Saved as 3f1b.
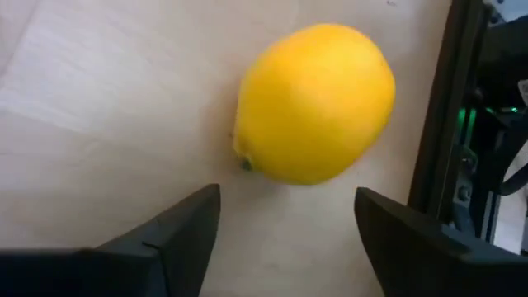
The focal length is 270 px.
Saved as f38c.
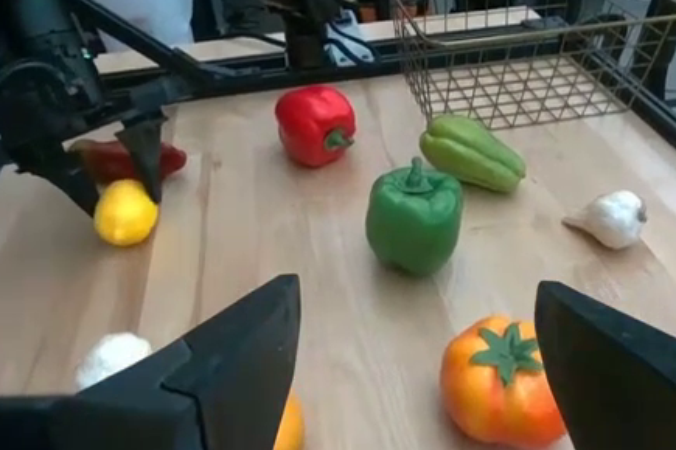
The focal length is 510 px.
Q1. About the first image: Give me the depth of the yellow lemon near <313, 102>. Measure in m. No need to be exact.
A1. 0.09 m

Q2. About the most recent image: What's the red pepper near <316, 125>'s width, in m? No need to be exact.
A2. 0.08 m

